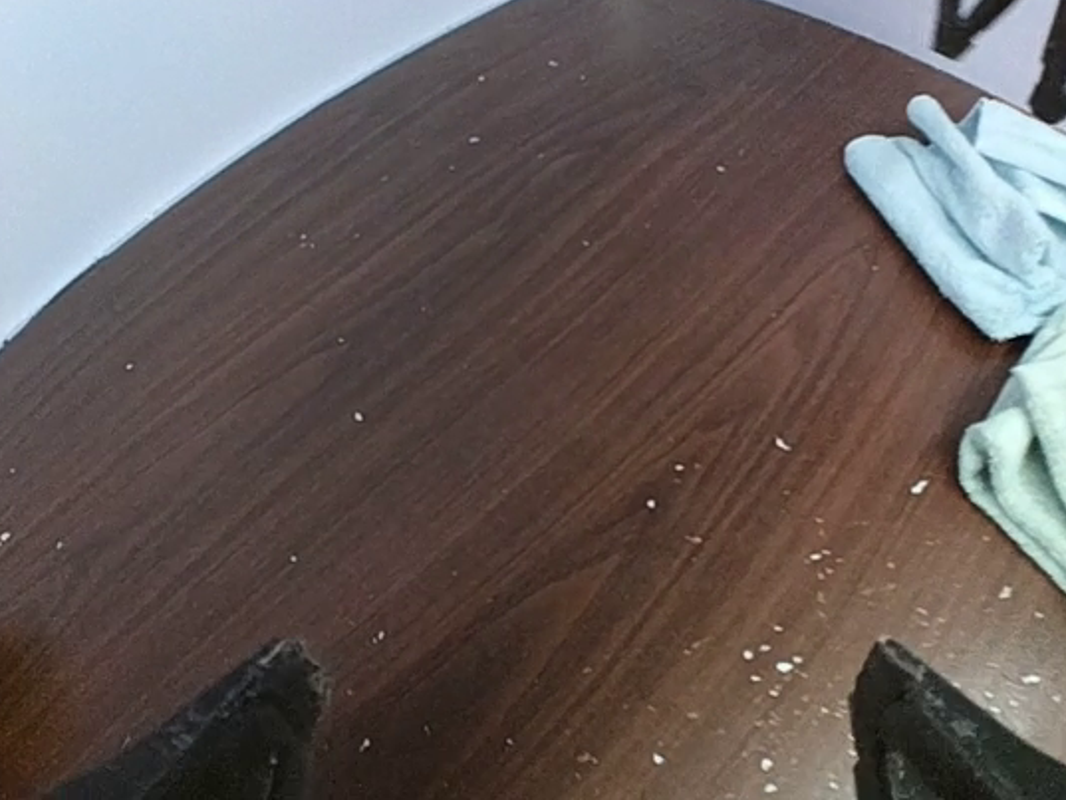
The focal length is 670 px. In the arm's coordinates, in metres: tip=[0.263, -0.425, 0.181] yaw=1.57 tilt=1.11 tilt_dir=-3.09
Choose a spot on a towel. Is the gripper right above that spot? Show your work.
Towel: pixel (1023, 219)
Going straight down, the gripper lands at: (619, 758)
Offset right in the picture ≈ 0.227 m
Offset up in the picture ≈ 0.225 m
Picture right, in the arm's axes = (cos(yaw), sin(yaw)) = (cos(1.57), sin(1.57)) = (0.001, 1.000)
Picture up, in the arm's axes = (-sin(yaw), cos(yaw)) = (-1.000, 0.001)
Move = offset right * picture right + offset up * picture up = 0.227 * (0.001, 1.000) + 0.225 * (-1.000, 0.001) = (-0.225, 0.227) m
Target = tip + move = (0.263, -0.425) + (-0.225, 0.227) = (0.038, -0.198) m
Distance to move = sqrt((-0.225)^2 + 0.227^2) = 0.320 m
Lined up (within 0.02 m)? 0.320 >= 0.02, so no
